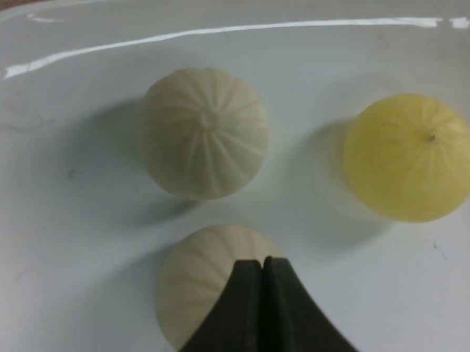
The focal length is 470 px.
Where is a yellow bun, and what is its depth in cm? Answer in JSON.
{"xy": [410, 158], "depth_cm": 18.0}
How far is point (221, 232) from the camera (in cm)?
18.9
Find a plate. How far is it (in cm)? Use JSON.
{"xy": [34, 195], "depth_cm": 18.8}
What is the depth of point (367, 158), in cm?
18.7
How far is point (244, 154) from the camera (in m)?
0.17
